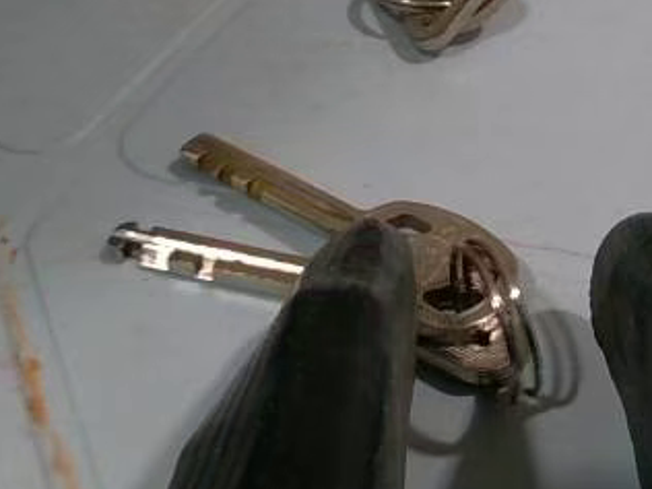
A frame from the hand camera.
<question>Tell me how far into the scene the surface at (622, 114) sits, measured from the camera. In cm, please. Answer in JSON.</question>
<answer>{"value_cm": 13.7}</answer>
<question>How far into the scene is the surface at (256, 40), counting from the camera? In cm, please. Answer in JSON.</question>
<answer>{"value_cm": 15.7}</answer>
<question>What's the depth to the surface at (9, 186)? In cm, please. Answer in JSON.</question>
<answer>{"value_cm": 13.4}</answer>
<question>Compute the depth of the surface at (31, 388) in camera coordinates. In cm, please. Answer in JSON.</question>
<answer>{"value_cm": 10.9}</answer>
